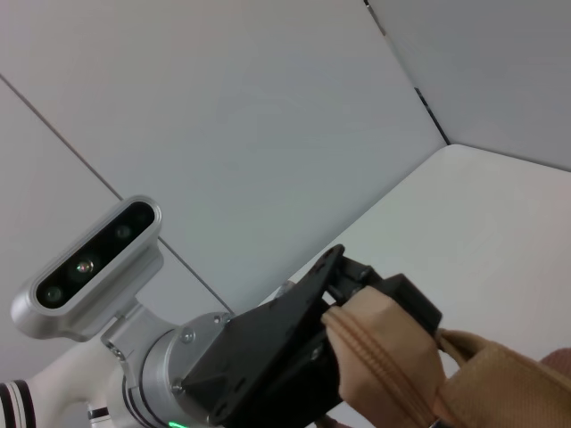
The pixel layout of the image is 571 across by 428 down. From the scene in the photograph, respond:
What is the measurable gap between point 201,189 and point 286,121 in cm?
15.5

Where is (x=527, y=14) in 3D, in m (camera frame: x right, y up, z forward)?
(0.224, 0.190, 0.517)

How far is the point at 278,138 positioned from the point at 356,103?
0.130 m

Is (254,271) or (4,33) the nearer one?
(4,33)

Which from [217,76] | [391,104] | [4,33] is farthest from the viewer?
[391,104]

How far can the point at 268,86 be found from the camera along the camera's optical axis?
2.444ft

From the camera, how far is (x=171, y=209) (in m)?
0.742

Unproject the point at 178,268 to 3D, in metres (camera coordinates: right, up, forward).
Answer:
(-0.160, -0.076, 0.769)

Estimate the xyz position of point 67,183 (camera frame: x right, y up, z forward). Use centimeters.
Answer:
(-28.2, 4.0, 68.5)

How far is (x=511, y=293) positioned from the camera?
1.735 ft

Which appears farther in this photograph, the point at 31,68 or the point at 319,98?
the point at 319,98

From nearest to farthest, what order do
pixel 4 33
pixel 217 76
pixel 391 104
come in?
pixel 4 33
pixel 217 76
pixel 391 104

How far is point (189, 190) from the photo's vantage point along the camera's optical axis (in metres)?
0.743

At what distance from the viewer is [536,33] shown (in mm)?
525

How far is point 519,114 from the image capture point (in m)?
0.643

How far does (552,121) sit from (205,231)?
45.9 cm

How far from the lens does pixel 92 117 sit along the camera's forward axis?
675 millimetres

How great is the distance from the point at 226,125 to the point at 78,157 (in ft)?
0.631

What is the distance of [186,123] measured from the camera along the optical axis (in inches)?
28.27

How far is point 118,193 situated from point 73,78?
0.152 m

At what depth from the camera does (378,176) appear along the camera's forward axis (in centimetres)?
84.6

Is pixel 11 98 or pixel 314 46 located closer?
pixel 11 98

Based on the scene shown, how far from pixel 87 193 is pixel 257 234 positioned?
0.785ft
